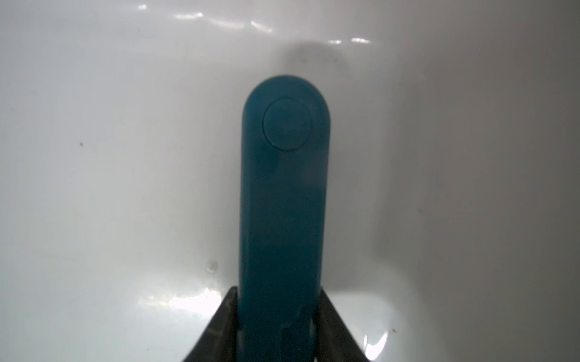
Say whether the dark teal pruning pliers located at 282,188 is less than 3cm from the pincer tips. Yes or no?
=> no
